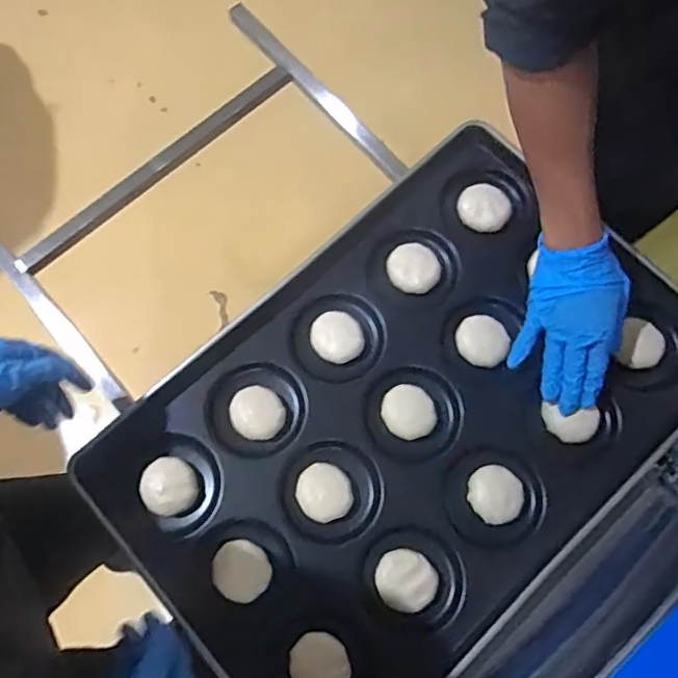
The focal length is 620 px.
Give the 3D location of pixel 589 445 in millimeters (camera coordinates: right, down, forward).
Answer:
(256, 109, 636)

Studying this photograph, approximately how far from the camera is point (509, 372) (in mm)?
659

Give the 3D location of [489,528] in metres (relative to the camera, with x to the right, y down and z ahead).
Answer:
(0.149, 0.188, 0.617)

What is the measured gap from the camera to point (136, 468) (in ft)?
2.105

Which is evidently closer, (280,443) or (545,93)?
(545,93)

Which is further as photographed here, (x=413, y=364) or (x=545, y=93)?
(x=413, y=364)

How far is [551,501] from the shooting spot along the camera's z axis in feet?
2.021

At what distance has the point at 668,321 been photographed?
2.171ft

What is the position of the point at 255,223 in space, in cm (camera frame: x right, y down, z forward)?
(-18.6, -25.7, 138.2)

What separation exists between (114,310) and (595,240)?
3.567 feet

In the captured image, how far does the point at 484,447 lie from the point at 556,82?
350 millimetres

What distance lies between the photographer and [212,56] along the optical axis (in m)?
1.651

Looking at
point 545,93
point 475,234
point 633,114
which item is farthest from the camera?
point 475,234

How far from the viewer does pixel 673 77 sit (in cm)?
57.7

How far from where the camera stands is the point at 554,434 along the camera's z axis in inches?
25.25

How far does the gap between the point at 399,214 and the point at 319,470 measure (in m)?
0.299

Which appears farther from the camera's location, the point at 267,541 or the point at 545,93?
the point at 267,541

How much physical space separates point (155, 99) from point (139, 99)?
4.2 cm

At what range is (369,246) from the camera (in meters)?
0.708

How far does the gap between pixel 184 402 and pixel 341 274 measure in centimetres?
22.4

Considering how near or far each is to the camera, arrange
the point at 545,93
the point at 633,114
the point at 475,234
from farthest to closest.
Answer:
the point at 475,234, the point at 633,114, the point at 545,93

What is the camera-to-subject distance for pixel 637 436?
0.638m

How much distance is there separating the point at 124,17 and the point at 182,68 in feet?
0.724
